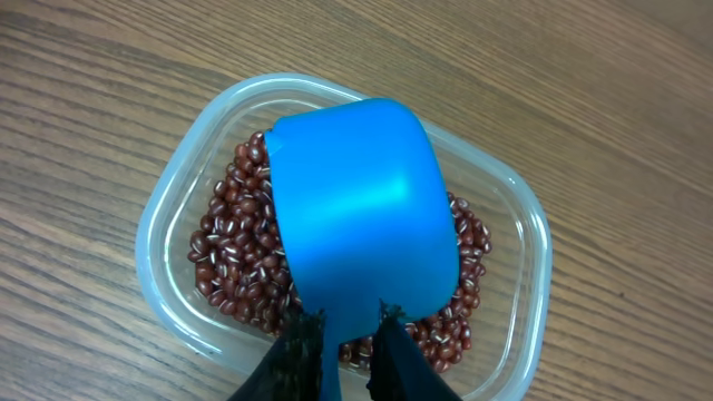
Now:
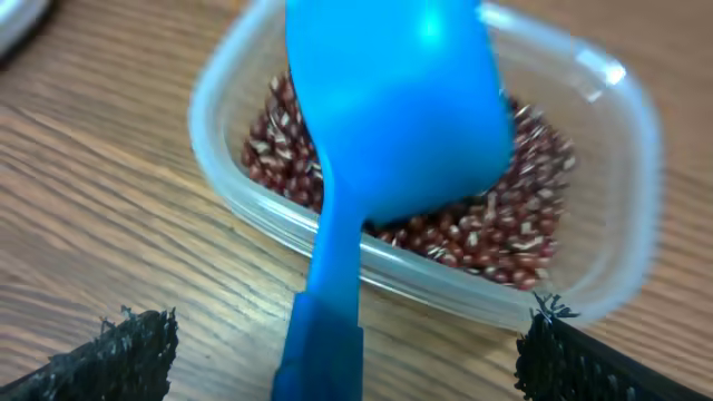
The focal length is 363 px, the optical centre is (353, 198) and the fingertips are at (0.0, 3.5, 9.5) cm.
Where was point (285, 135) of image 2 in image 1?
[229, 243]
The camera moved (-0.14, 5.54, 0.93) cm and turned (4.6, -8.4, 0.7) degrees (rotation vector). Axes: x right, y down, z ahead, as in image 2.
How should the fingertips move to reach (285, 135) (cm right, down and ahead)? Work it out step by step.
Same point in image 1: (229, 243)
Lens distortion: small
With the camera's turn undone = (229, 243) rotated by (-4.6, 8.4, -0.7) degrees = (286, 272)
Parallax in y = 272 - 135 = 137 px
Pixels from centre = 272 - 198 = 74 px
Depth = (focal length · move down - pixels from centre · move ahead) / parallax = (363 · 5.54 - 74 · 0.93) / 137 = (2011.02 - 68.82) / 137 = 1942.2 / 137 = 14.2 cm
Right of the camera = (x - centre x) · depth / focal length = (285 - 353) · 14.2 / 363 = -2.7 cm
Down from the camera = (y - centre y) · depth / focal length = (135 - 198) · 14.2 / 363 = -2.5 cm
Offset = (right, down, depth) - fingertips = (-2.7, -2.5, 14.2) - (0.0, 3.5, 9.5) = (-2.7, -6.0, 4.7) cm
Between the fingers? no
